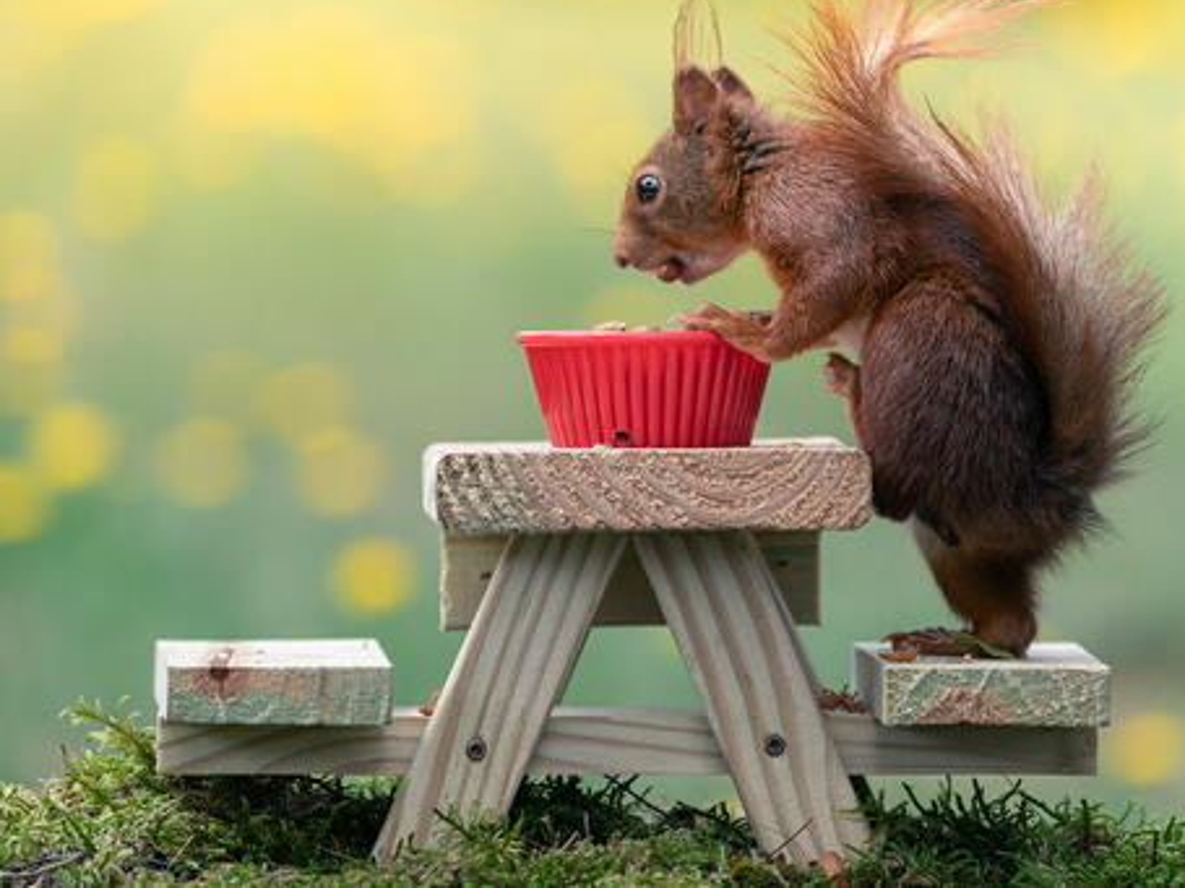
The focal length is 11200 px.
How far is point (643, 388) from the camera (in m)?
3.167
